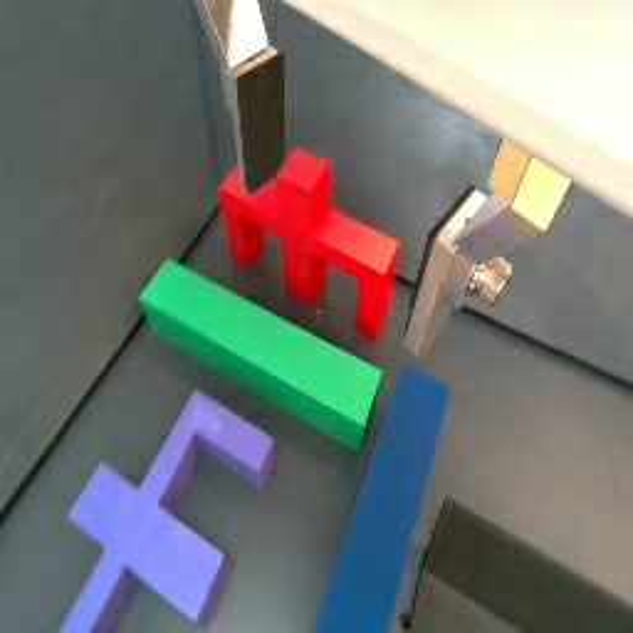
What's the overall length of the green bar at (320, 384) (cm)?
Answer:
19.7 centimeters
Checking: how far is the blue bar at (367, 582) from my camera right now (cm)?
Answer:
22.2 centimeters
